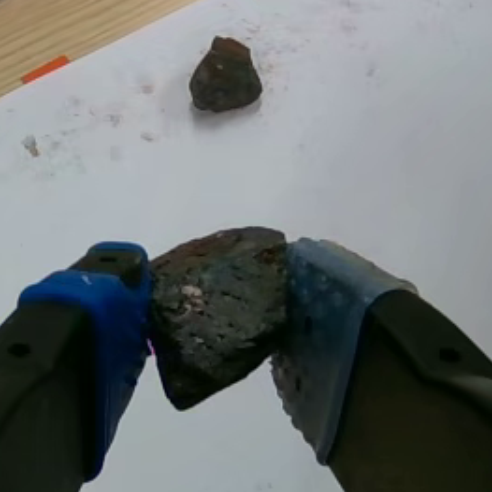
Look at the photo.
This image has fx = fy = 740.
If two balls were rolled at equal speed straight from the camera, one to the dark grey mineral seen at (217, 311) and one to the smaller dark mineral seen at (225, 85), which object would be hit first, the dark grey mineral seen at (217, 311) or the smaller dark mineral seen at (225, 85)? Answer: the dark grey mineral
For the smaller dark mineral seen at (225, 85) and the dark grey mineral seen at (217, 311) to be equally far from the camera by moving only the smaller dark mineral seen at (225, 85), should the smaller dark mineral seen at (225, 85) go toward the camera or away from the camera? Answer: toward the camera
